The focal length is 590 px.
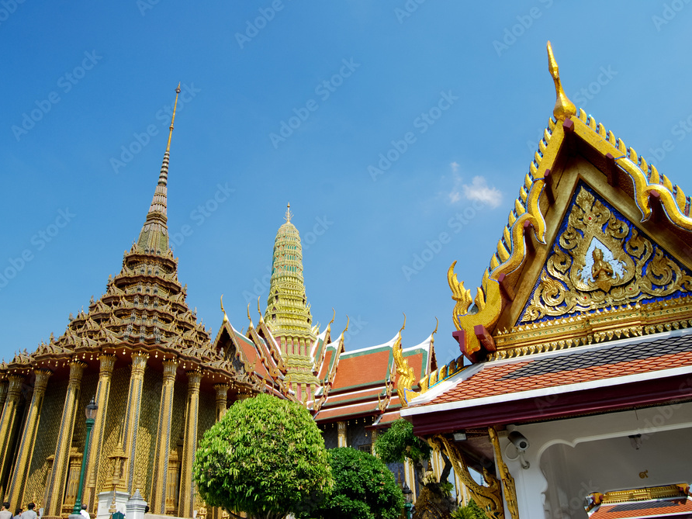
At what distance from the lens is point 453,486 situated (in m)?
14.1

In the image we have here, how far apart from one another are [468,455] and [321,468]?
743 centimetres

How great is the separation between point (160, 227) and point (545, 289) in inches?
862

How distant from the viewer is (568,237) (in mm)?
4939

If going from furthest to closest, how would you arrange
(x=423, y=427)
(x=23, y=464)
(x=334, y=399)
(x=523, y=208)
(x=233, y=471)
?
(x=334, y=399) > (x=23, y=464) > (x=233, y=471) > (x=523, y=208) > (x=423, y=427)

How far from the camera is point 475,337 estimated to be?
4.58 meters

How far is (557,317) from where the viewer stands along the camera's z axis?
15.4 feet

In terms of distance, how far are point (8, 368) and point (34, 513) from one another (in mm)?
11186

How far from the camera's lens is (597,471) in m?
5.17

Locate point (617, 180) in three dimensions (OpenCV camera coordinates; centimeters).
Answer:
(226, -66, 483)

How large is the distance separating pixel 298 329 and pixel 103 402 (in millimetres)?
15011

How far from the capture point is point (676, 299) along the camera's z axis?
14.3 feet

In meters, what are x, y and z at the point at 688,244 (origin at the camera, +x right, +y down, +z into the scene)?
(2.59, -0.11, 4.39)

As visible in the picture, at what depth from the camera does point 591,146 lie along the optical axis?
16.1 feet

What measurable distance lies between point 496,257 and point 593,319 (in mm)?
876

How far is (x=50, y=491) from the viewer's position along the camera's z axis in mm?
16612

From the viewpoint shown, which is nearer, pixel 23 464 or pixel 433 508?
pixel 433 508

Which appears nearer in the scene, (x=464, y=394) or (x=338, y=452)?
(x=464, y=394)

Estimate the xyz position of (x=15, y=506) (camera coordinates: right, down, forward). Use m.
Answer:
(-9.61, 7.17, 17.30)

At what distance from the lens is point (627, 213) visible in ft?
15.7

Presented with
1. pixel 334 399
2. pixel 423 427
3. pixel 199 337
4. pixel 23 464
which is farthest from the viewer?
pixel 334 399

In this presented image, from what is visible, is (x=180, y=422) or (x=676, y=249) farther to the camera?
(x=180, y=422)

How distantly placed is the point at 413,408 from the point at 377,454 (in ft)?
44.4
